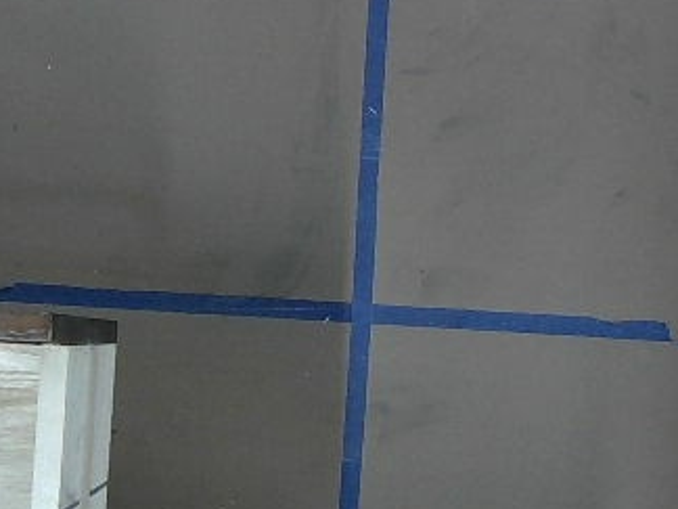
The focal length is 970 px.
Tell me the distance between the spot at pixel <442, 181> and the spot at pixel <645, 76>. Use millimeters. 111 mm
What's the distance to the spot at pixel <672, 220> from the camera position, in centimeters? 47.6 cm
